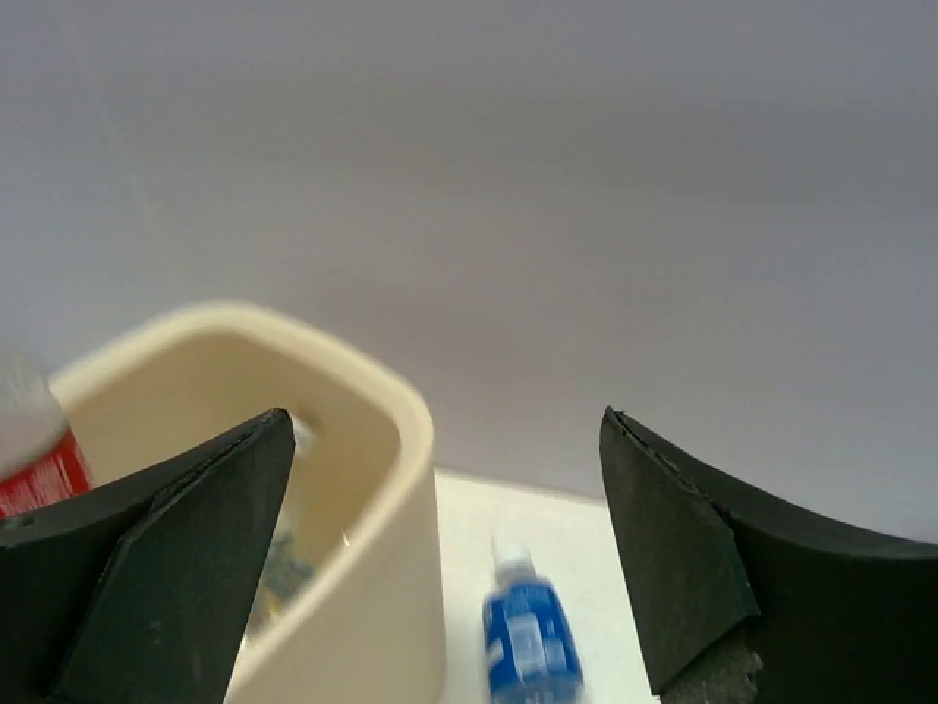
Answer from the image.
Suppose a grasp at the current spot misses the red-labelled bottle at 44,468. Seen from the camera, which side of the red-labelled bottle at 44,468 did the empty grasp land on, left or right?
right
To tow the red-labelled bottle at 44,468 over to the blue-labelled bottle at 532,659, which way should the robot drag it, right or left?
right
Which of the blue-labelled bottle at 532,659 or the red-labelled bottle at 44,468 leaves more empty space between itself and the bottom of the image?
the red-labelled bottle
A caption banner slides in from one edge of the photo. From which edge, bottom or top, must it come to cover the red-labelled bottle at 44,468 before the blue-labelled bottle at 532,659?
top
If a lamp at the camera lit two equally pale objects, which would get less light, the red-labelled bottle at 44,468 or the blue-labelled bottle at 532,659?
the blue-labelled bottle
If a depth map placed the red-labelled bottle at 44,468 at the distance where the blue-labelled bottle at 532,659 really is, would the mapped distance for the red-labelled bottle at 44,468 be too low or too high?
too high
